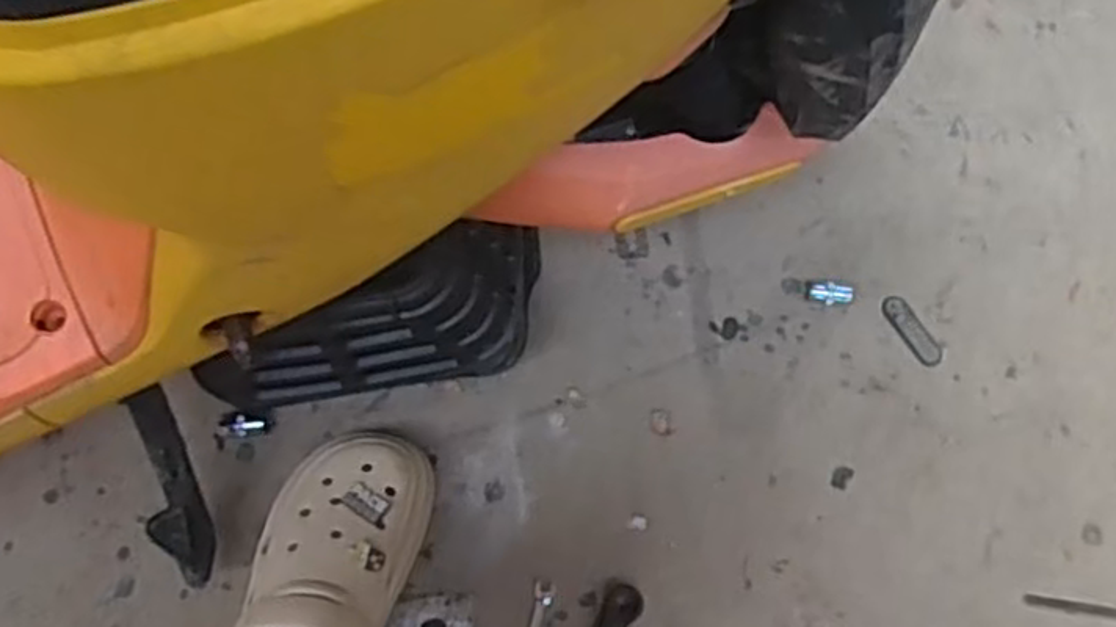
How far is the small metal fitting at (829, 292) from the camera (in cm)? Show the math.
Edges: (803, 290), (855, 295)
Physical size: about 4.7 cm
Size in the image = sqrt((855 - 803)^2 + (295 - 290)^2) = 52 px
Focal length: about 1020 px
Depth = focal length * physical size / size in the image = 1020 * 4.7 / 52 = 92.2 cm
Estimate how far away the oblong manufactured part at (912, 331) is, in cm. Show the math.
Edges: (885, 297), (938, 364)
Physical size: about 7.7 cm
Size in the image = sqrt((938 - 885)^2 + (364 - 297)^2) = 85 px
Depth = focal length * physical size / size in the image = 1020 * 7.7 / 85 = 92.4 cm
